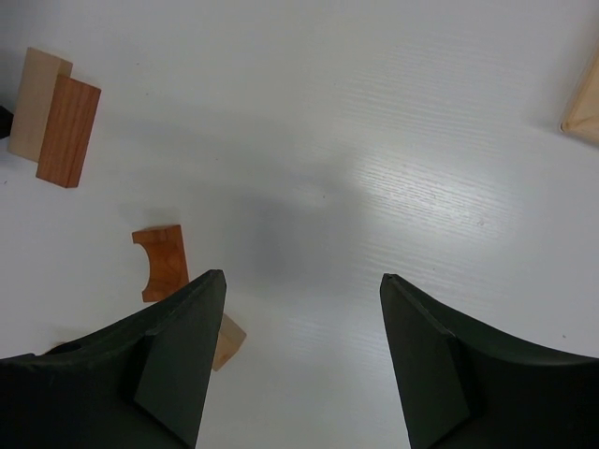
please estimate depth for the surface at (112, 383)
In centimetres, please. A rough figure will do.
6cm
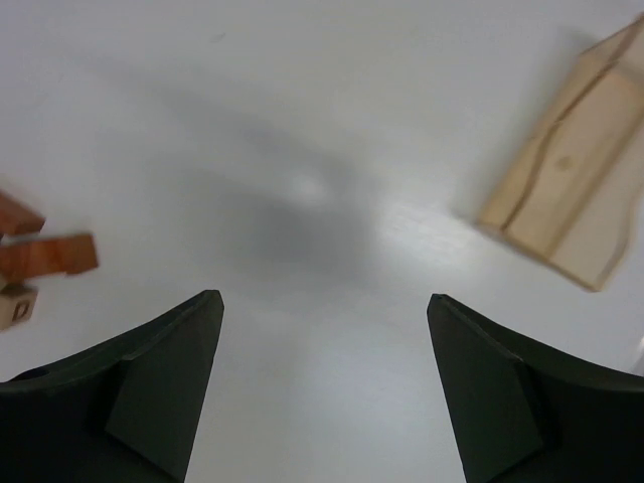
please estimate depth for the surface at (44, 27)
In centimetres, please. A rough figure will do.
30cm
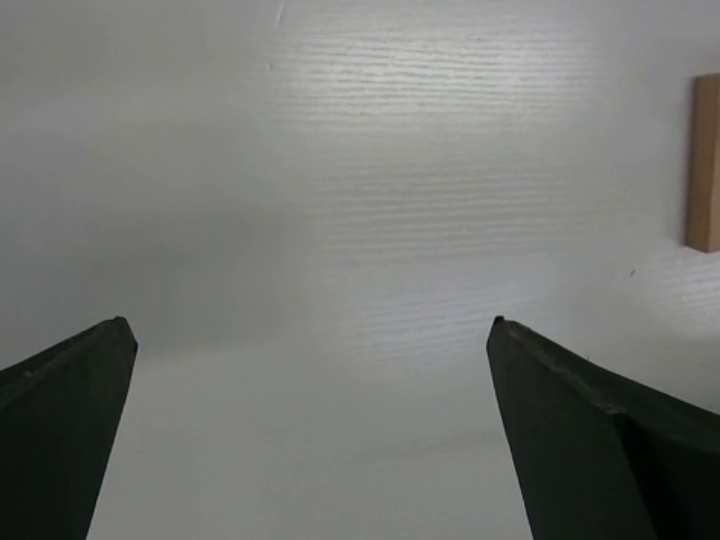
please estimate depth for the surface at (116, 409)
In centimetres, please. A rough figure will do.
14cm
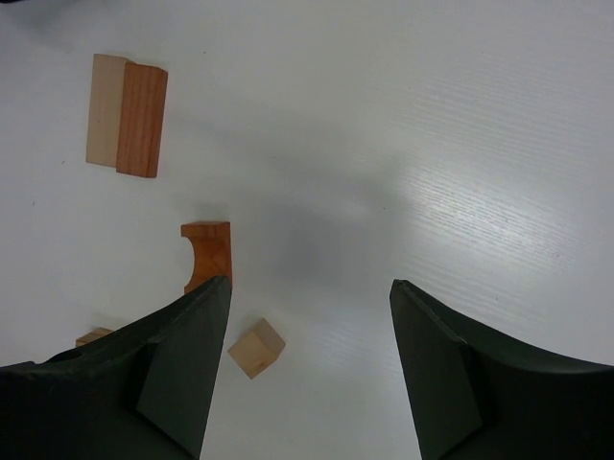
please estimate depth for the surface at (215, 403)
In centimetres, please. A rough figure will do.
34cm
